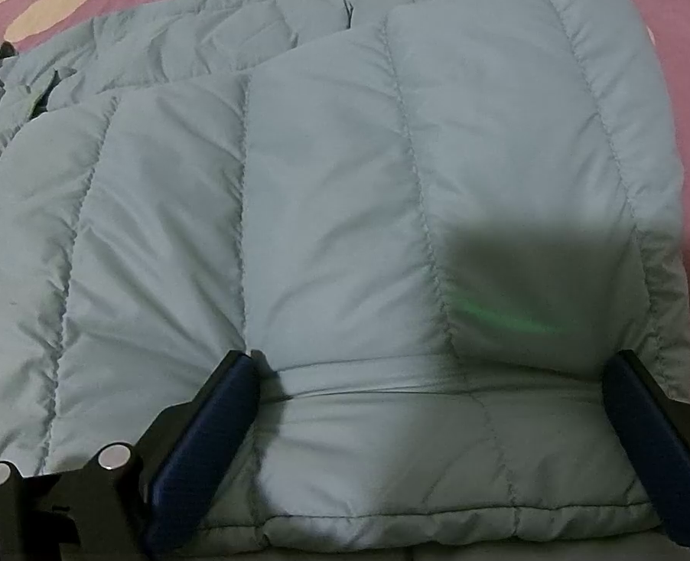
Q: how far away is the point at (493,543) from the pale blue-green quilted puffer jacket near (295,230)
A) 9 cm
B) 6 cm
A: A
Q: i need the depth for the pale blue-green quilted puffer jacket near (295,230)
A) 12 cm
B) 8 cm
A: A
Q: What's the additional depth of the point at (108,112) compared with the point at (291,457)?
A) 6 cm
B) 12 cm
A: A
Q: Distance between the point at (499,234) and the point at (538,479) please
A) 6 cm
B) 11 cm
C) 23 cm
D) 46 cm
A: A
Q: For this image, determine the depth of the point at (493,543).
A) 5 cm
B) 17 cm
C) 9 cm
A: C
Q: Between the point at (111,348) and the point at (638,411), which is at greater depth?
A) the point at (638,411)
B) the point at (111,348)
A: B
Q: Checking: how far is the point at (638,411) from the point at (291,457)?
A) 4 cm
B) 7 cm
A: B
